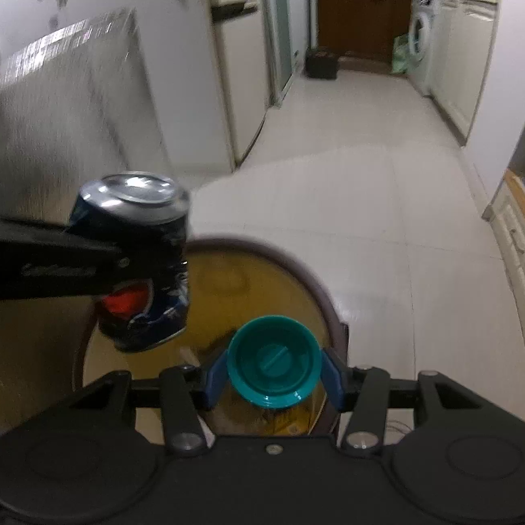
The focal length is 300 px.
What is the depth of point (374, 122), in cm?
143.9
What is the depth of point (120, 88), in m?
0.316
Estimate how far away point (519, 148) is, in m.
0.702
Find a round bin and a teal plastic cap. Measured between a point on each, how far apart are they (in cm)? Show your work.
Round bin: pixel (240, 279), depth ≈ 32.7 cm
Teal plastic cap: pixel (273, 352), depth ≈ 13.7 cm
Gap in the image plane ≈ 5.2 cm
Depth gap = 32.7 − 13.7 = 19.0 cm
Total distance = √(gap in the image plane² + depth gap²) = √(5.2² + 19.0²) = 19.7 cm
